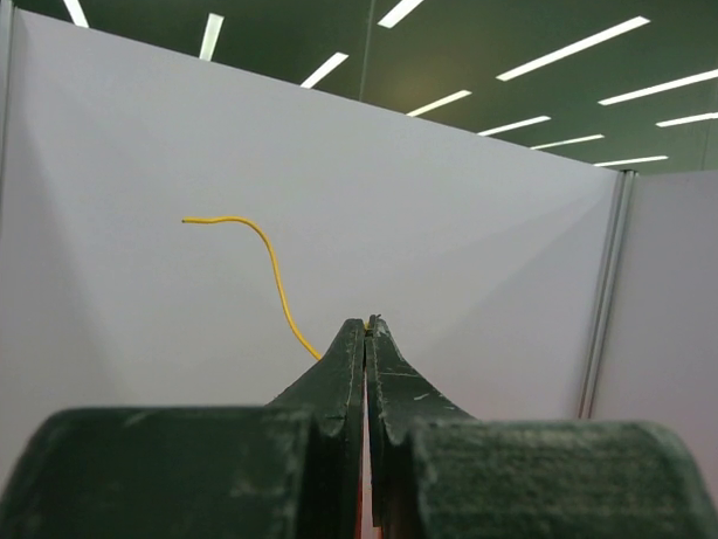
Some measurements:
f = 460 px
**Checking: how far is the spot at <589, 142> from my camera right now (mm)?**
3183 mm

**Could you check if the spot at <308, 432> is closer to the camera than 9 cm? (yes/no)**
yes

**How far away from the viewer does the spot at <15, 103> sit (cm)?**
62.9 cm

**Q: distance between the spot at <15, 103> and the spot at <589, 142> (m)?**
3.375 m

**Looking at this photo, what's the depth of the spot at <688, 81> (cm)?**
242.4 cm

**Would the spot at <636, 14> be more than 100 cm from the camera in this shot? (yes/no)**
yes

